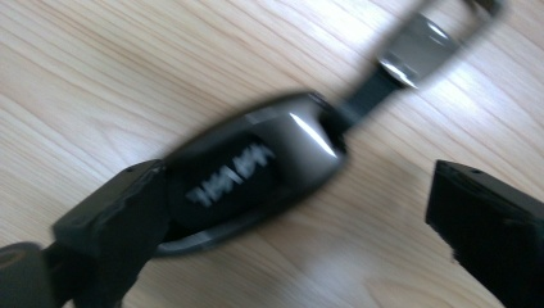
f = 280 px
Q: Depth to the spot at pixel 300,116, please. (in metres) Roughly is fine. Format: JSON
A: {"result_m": 0.09}
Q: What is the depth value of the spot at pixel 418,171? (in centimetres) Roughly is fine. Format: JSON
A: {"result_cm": 11}
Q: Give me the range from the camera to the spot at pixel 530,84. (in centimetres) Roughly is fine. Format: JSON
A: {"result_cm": 10}
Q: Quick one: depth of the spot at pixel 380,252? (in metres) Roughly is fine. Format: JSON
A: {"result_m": 0.12}
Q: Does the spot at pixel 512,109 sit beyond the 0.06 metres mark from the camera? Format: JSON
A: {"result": true}
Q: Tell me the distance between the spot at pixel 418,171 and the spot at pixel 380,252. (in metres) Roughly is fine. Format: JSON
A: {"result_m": 0.04}
